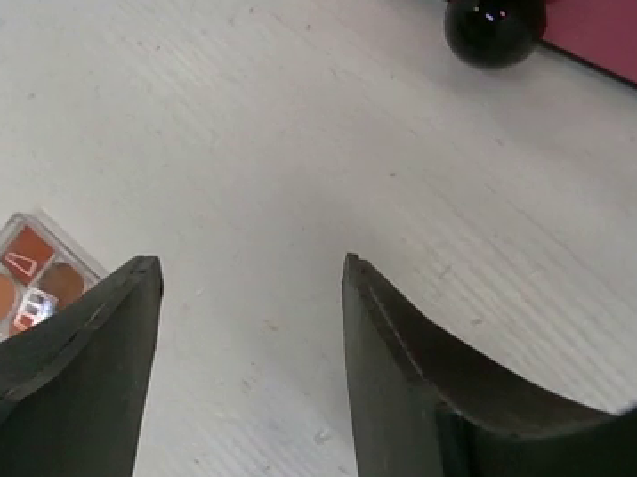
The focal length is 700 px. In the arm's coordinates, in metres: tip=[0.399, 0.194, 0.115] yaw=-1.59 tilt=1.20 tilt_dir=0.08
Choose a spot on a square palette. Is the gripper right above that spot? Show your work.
Square palette: pixel (32, 273)
Spot straight below the gripper: (327, 329)
Offset right in the image ≈ -0.113 m
Offset up in the image ≈ 0.023 m
Image right, in the arm's axes = (cos(yaw), sin(yaw)) = (cos(-1.59), sin(-1.59)) = (-0.019, -1.000)
Image up, in the arm's axes = (-sin(yaw), cos(yaw)) = (1.000, -0.019)
Move = offset right × image right + offset up × image up = -0.113 × (-0.019, -1.000) + 0.023 × (1.000, -0.019) = (0.025, 0.113) m
Goal = tip + move = (0.399, 0.194) + (0.025, 0.113) = (0.424, 0.307) m
Distance to move = √(0.025² + 0.113²) = 0.116 m
Lined up (within 0.02 m)? 0.116 ≥ 0.02, so no
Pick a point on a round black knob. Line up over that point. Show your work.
Round black knob: pixel (495, 15)
Spot straight below the gripper: (327, 329)
Offset right in the image ≈ 0.059 m
Offset up in the image ≈ 0.084 m
Image right, in the arm's axes = (cos(yaw), sin(yaw)) = (cos(-1.59), sin(-1.59)) = (-0.019, -1.000)
Image up, in the arm's axes = (-sin(yaw), cos(yaw)) = (1.000, -0.019)
Move = offset right × image right + offset up × image up = 0.059 × (-0.019, -1.000) + 0.084 × (1.000, -0.019) = (0.083, -0.061) m
Goal = tip + move = (0.399, 0.194) + (0.083, -0.061) = (0.482, 0.133) m
Distance to move = √(0.083² + (-0.061)²) = 0.103 m
Lined up already (within 0.02 m)? 0.103 ≥ 0.02, so no
